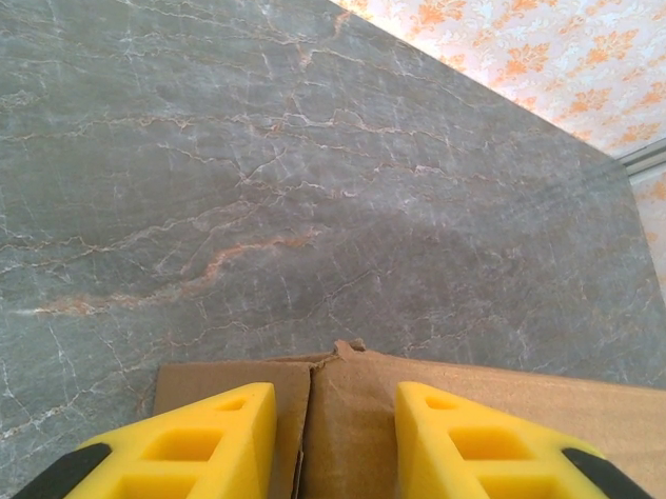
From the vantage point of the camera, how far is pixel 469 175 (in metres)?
0.428

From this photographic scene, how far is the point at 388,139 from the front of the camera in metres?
0.376

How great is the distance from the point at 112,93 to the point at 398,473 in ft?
0.859

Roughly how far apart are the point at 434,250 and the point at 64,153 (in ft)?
0.920

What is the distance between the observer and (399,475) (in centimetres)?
8.9

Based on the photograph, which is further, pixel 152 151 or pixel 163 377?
pixel 152 151

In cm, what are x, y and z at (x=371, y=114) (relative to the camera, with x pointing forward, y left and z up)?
(37.3, -3.5, 12.2)

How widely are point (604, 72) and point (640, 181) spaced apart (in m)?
0.266

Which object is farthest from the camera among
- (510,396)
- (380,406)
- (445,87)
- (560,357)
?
(445,87)

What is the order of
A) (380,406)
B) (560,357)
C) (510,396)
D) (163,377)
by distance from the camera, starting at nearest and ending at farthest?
(380,406)
(510,396)
(163,377)
(560,357)

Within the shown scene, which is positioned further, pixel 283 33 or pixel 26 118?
pixel 283 33

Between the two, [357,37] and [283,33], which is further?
[357,37]

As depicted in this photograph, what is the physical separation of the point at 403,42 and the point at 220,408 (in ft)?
1.459

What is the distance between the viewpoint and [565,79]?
53.1 centimetres

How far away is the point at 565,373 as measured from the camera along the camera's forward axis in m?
0.417

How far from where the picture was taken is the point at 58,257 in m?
0.209

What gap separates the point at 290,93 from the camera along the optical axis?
1.076 feet

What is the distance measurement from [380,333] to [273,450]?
8.45 inches

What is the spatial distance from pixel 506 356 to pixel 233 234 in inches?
10.57

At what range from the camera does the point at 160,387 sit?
206mm

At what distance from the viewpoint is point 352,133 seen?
352mm

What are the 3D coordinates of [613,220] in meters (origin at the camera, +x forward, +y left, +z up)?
(0.590, -0.400, 0.041)

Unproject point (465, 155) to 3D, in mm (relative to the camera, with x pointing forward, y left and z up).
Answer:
(434, -138, 99)
